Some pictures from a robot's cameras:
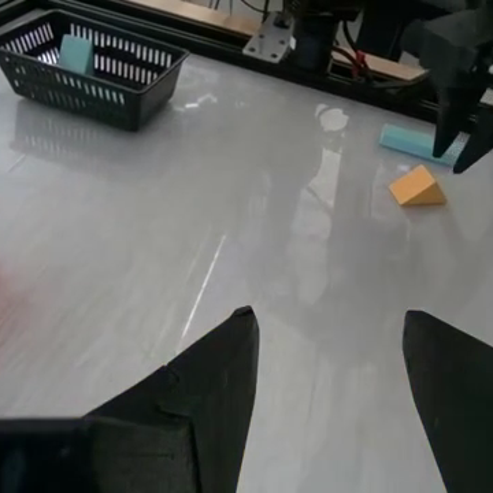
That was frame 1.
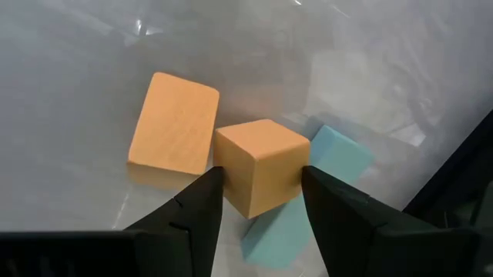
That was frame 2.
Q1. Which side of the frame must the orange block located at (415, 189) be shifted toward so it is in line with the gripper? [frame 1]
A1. left

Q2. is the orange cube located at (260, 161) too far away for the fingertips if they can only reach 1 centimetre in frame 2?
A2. Yes.

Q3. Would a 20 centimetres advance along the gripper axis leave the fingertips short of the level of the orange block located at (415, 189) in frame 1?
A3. Yes.

